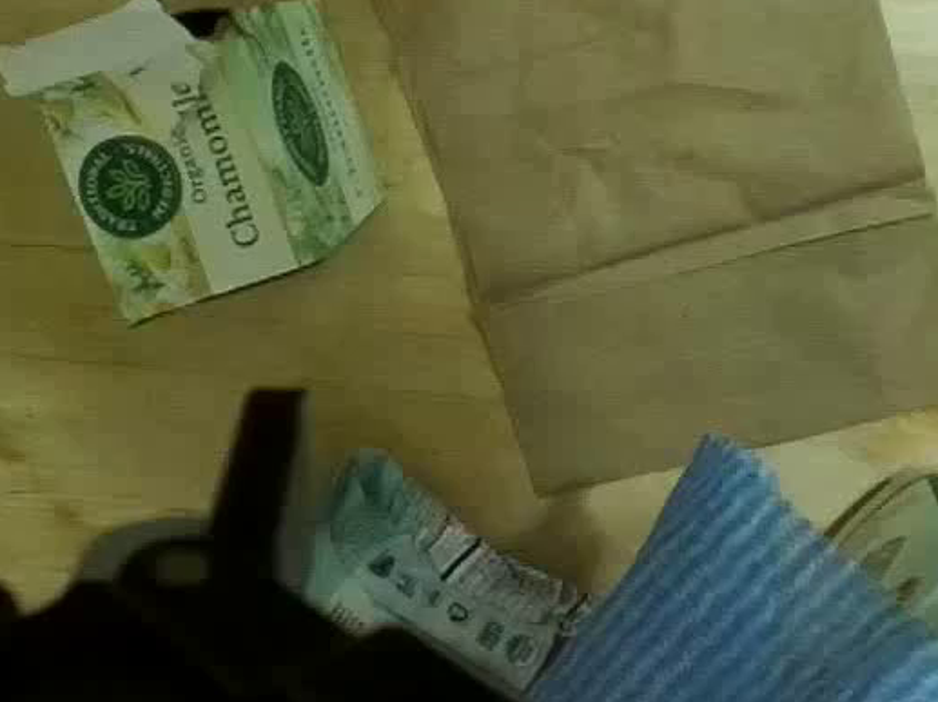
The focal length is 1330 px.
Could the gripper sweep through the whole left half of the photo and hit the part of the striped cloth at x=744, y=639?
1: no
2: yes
1
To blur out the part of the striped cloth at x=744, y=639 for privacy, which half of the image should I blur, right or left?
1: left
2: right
2
